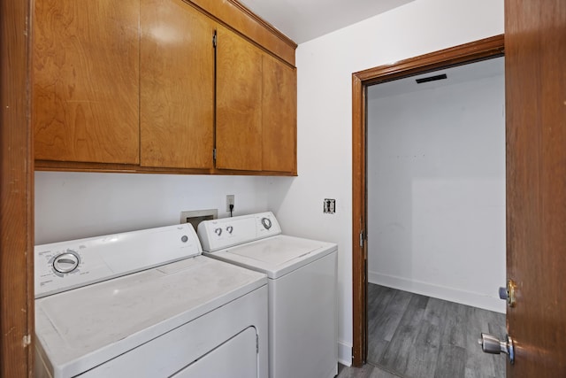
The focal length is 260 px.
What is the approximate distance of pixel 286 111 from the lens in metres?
2.08

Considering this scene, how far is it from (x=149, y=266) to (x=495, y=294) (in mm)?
3152

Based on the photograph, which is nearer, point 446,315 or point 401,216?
point 446,315

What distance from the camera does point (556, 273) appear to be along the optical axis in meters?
0.39

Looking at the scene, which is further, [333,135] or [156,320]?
[333,135]

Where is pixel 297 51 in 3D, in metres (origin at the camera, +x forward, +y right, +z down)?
(2.16, 0.12, -1.13)

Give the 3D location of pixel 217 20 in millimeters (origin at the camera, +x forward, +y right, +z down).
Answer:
(1516, -382, -974)

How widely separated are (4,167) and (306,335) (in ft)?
4.86

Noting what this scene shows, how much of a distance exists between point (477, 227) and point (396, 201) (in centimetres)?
83

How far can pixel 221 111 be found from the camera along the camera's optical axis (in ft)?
5.09

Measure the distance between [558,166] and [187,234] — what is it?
1.53 m

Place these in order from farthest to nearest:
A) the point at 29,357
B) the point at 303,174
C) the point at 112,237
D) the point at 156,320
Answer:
the point at 303,174 > the point at 112,237 > the point at 156,320 > the point at 29,357

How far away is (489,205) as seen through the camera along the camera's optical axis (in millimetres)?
2664

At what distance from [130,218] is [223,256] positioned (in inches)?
22.3

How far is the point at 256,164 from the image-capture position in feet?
5.94

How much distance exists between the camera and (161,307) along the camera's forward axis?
0.92 m

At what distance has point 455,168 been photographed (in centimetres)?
283

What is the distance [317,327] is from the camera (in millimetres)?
1552

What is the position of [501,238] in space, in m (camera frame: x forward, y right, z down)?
(2.60, 2.17, 0.49)

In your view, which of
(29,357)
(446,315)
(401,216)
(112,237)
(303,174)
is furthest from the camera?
(401,216)

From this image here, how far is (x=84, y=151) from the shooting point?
1.03m

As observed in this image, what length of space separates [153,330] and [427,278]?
3.08 m

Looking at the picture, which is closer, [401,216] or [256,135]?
[256,135]
